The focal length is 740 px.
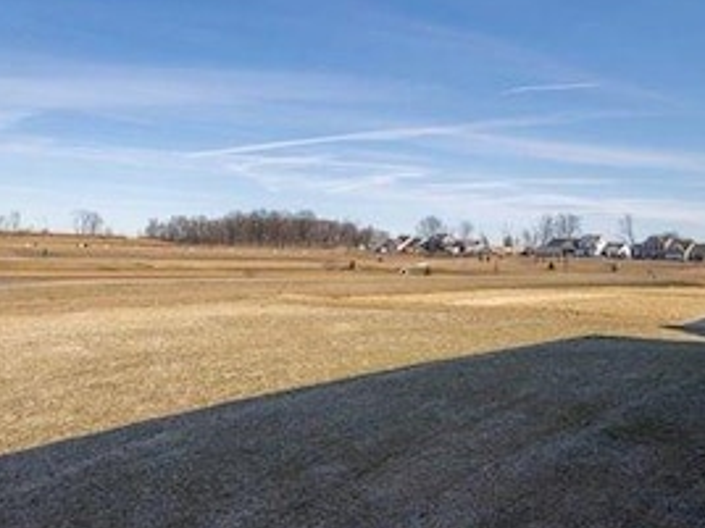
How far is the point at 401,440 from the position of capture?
243 inches

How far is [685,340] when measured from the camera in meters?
13.5

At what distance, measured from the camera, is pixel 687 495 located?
5.08m

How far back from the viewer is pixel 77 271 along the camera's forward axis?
123 ft

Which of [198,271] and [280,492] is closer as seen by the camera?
[280,492]

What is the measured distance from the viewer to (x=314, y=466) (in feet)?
17.8

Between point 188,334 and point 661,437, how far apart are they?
26.8 feet

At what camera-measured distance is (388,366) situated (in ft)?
32.1

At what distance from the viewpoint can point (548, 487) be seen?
16.8 feet

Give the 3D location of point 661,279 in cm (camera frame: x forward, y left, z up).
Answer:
(4589, -1763, -78)

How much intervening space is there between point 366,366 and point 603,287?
27.2m

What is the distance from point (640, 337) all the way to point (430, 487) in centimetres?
978

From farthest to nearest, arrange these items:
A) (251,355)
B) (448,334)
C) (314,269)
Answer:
(314,269) > (448,334) > (251,355)

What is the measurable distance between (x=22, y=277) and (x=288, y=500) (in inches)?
1217

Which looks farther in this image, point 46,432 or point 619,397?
point 619,397

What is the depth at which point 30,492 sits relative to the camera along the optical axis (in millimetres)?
4651

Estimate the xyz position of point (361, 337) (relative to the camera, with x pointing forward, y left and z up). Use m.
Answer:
(12.84, -0.07, -1.23)

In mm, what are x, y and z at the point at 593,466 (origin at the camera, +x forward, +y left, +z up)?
(5639, -1679, -1441)

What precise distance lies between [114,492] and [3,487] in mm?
769

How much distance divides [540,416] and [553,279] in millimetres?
35830

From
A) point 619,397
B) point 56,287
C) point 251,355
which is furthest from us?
point 56,287

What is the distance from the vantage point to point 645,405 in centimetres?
776

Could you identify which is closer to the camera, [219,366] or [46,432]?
[46,432]
